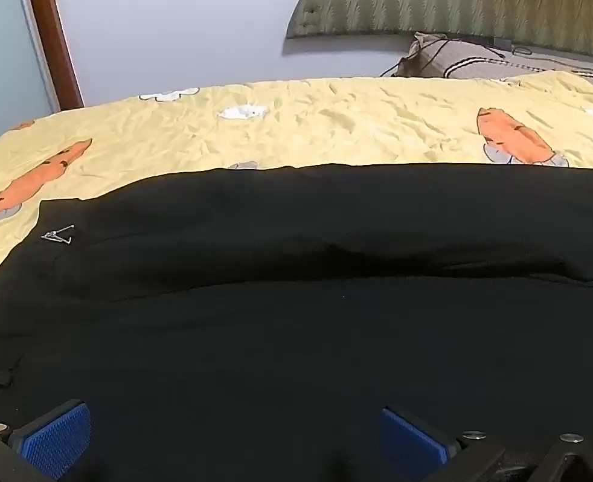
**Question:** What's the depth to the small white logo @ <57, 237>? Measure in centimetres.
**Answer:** 34.5 centimetres.

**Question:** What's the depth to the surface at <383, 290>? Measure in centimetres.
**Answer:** 26.8 centimetres.

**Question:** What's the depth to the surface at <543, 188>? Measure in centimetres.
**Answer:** 35.7 centimetres.

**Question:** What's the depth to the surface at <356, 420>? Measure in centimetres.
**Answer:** 19.4 centimetres.

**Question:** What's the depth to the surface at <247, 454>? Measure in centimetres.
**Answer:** 18.2 centimetres.

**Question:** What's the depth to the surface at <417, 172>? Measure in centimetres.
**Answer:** 38.6 centimetres.

